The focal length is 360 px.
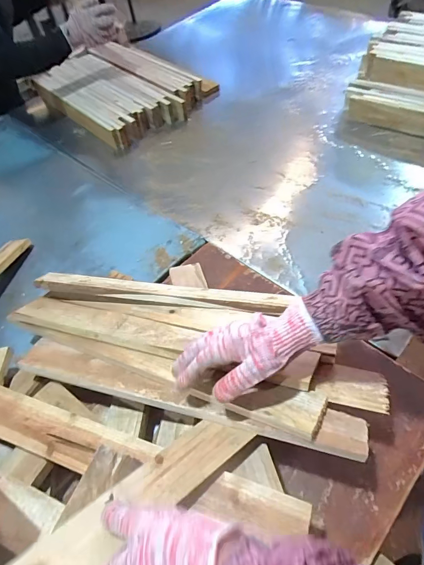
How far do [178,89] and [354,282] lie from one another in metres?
0.974

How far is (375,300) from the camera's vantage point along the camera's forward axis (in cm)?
37.0

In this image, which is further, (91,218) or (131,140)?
(131,140)

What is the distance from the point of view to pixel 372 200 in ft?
2.624

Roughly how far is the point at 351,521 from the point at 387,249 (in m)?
0.341

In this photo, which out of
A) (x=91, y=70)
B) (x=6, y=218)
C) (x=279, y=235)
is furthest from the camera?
(x=91, y=70)

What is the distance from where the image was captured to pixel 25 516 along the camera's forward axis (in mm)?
422

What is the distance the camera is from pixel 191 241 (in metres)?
0.762

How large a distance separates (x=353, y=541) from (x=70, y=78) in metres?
1.416

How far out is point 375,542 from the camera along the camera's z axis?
43.5cm

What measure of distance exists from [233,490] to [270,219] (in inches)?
21.11

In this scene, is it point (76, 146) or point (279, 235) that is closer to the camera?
point (279, 235)

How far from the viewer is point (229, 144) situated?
0.998 m

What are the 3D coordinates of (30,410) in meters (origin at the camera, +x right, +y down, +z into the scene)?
(-0.251, 0.177, 0.502)

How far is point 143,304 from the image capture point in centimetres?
60.1

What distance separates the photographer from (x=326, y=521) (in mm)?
452

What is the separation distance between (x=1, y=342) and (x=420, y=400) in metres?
0.717

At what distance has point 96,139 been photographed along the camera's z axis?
1.032m

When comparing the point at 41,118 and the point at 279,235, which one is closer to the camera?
the point at 279,235

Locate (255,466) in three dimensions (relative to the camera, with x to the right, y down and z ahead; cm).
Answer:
(5.2, 22.2, 43.6)

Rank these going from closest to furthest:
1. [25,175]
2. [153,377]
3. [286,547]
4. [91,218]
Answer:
1. [286,547]
2. [153,377]
3. [91,218]
4. [25,175]

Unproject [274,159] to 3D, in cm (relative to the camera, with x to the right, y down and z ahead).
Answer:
(16.1, -31.6, 92.6)

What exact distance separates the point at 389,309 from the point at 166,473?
29.7 centimetres
